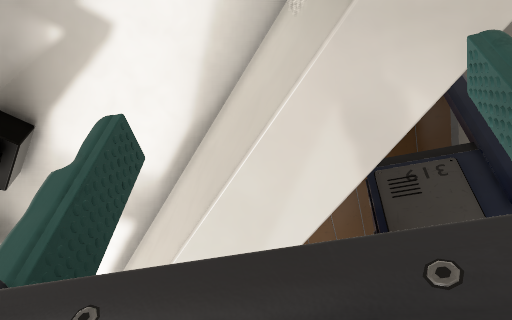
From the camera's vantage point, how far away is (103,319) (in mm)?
66

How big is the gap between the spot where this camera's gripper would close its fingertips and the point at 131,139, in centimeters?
5.6

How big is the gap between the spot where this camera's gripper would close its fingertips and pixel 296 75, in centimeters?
6.1

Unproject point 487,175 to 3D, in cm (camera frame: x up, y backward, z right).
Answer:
(-2.5, -74.3, 37.6)

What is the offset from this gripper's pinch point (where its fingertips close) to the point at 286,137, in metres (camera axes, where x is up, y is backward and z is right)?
(-0.008, -0.071, 0.004)

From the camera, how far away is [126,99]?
376mm

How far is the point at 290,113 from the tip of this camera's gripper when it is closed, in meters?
0.063

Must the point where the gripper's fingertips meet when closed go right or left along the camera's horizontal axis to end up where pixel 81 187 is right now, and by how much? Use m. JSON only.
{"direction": "left", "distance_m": 0.058}

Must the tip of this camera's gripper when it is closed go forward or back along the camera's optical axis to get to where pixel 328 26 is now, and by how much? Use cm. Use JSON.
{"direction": "forward", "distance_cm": 4.6}

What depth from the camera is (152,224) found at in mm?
448

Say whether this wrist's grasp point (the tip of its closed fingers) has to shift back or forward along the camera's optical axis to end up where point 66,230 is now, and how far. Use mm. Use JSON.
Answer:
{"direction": "back", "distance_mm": 37}

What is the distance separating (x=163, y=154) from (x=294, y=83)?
0.226 metres

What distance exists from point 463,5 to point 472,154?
0.681 meters

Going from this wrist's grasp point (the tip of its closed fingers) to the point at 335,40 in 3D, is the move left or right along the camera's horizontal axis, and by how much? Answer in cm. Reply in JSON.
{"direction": "right", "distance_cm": 2.3}

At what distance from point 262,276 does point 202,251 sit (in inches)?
8.46

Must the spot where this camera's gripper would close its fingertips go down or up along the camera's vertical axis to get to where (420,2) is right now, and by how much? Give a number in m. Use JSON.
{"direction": "up", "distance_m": 0.043}

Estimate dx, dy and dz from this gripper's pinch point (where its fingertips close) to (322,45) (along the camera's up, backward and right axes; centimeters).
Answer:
(3.0, -4.3, 1.7)

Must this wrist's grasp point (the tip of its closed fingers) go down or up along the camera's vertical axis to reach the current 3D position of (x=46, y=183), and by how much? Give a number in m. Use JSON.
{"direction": "down", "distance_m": 0.025}

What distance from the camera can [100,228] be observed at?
0.129 metres

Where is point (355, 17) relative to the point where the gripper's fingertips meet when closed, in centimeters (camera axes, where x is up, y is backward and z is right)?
(3.9, -3.4, 3.0)
